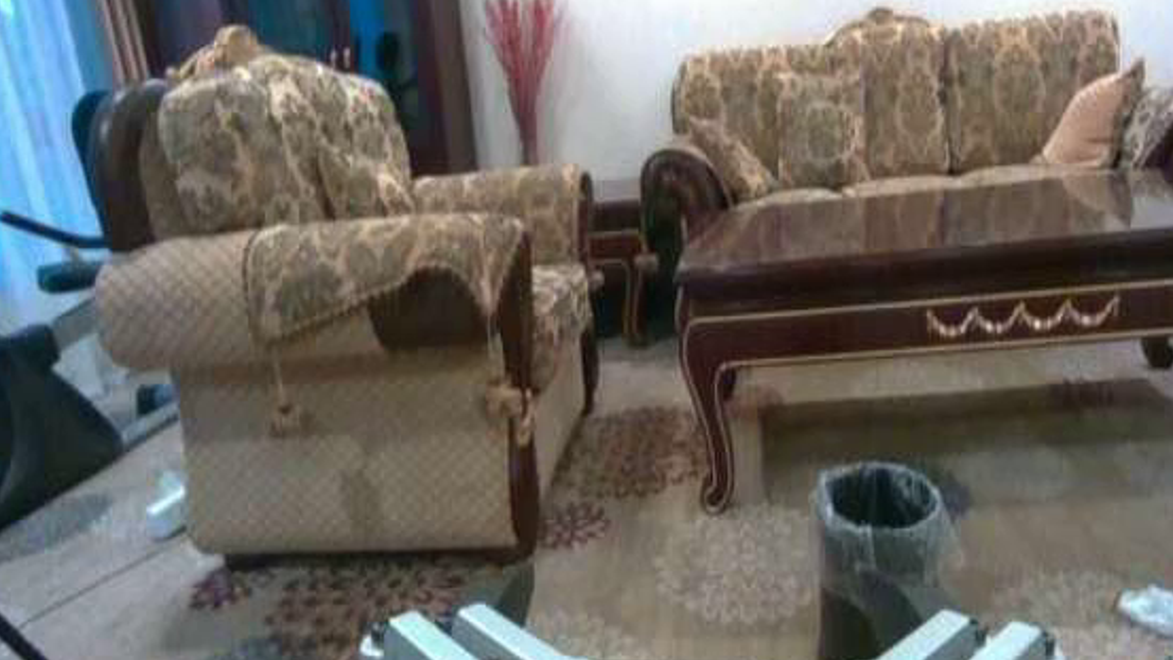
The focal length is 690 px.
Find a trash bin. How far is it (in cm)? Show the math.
Position in the image: (906, 535)
Endpoints: (822, 564), (945, 559)
Size in the image = sqrt((945 - 822)^2 + (564 - 559)^2) = 123 px
Actual size ≈ 20.9 cm
Distance = focal length * actual size / size in the image = 690 * 20.9 / 123 = 117.2 cm
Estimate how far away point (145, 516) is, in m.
2.125
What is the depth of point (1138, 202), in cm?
188.5
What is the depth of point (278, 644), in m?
1.541
